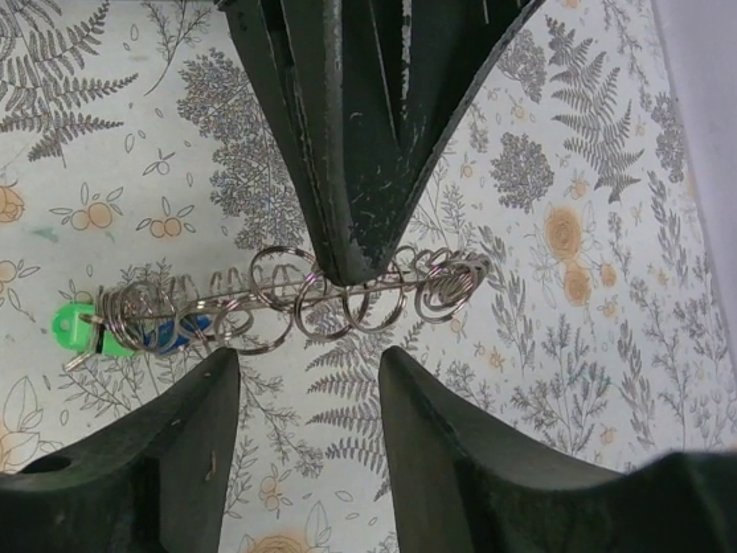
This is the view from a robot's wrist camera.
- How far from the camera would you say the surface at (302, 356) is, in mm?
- 328 mm
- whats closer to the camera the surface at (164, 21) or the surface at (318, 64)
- The surface at (318, 64)
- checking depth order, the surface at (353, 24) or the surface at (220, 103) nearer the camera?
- The surface at (353, 24)
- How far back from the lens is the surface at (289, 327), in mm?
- 321 mm
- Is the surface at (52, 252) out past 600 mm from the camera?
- No
